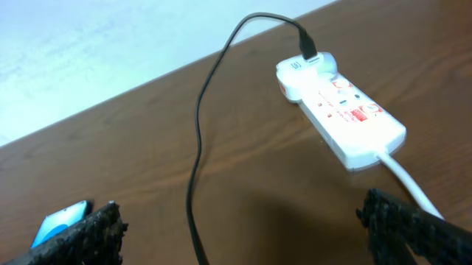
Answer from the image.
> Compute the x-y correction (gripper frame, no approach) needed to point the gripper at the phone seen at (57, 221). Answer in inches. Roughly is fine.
Left 9in / down 7in.
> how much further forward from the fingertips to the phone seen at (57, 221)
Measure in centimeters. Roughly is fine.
17cm.
